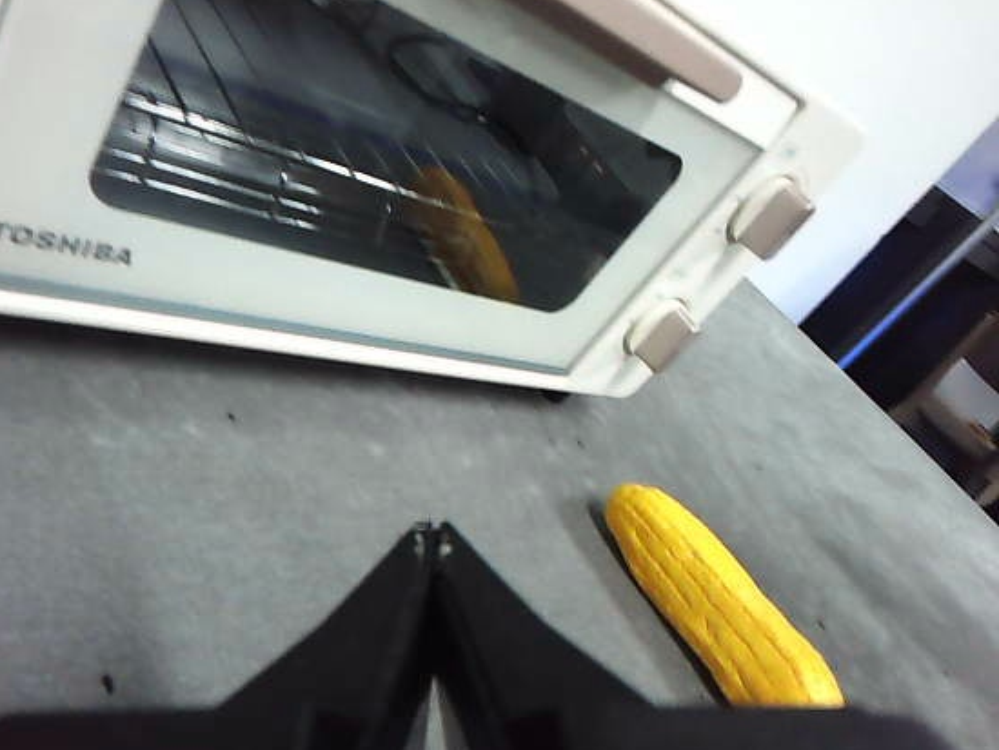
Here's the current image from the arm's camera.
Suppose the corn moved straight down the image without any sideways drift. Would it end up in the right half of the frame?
Yes

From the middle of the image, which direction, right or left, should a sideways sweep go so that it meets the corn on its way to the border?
Right

